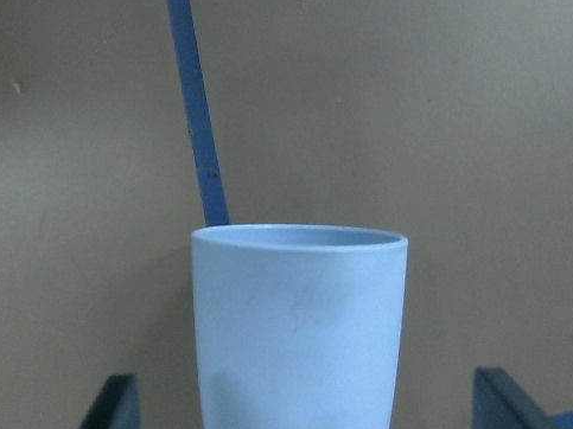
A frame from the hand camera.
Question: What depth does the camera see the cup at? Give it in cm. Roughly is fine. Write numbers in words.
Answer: seventeen centimetres

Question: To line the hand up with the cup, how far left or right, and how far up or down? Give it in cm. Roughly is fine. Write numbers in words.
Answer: zero centimetres to the left and two centimetres up

